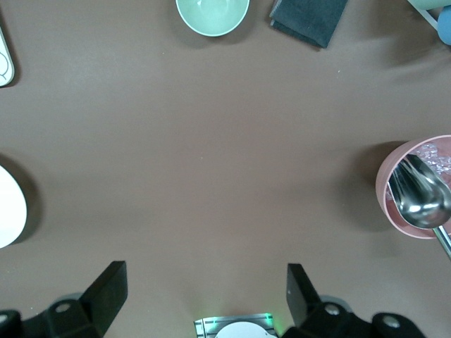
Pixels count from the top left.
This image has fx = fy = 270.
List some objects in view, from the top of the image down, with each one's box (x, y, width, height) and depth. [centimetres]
1. mint green bowl: [176, 0, 73, 37]; 48.1 cm
2. dark teal cloth: [270, 0, 77, 48]; 47.4 cm
3. pink bowl: [376, 135, 75, 104]; 48.6 cm
4. metal spoon: [389, 154, 62, 105]; 51.0 cm
5. white plate: [0, 166, 27, 82]; 57.2 cm

